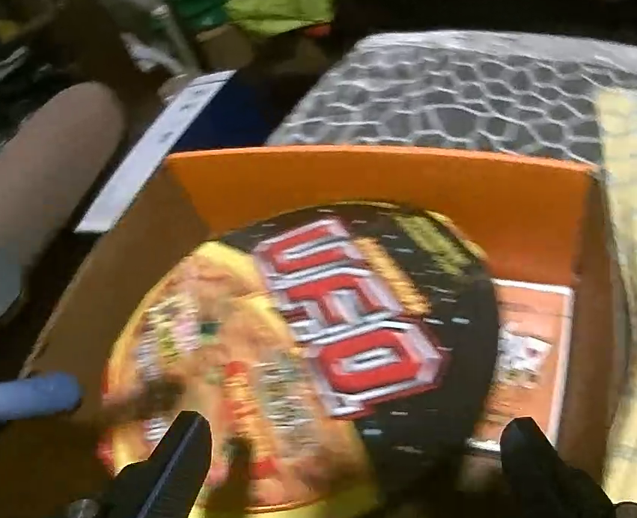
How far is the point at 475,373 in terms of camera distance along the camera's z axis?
5.18 inches

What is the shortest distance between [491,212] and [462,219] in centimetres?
1.5

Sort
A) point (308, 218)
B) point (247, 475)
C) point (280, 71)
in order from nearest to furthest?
point (247, 475), point (308, 218), point (280, 71)

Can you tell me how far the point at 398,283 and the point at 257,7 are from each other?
1.13 metres

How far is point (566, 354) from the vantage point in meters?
0.19

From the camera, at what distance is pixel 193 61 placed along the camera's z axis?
1.11 metres

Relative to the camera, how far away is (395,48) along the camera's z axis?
17.27 inches

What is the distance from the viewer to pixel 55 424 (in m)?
0.20

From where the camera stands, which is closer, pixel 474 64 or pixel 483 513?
pixel 483 513

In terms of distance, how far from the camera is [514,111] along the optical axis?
1.069 ft

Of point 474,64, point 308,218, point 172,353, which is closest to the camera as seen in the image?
point 172,353

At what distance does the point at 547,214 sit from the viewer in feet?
0.61

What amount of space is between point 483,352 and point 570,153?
0.718 feet

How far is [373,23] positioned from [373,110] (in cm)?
72.0

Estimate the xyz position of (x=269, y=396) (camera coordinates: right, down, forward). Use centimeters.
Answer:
(-1.7, 4.6, 15.1)

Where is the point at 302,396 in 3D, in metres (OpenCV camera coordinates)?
(-0.005, 0.045, 0.146)

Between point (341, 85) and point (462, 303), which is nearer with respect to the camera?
point (462, 303)

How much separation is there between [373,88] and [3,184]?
0.58 metres

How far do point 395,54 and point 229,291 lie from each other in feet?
1.12

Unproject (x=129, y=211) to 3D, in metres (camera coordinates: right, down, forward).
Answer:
(-0.106, -0.028, 0.244)

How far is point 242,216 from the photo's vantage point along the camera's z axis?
0.28 metres

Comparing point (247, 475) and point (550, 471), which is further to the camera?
point (247, 475)

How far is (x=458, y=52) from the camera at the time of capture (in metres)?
0.40
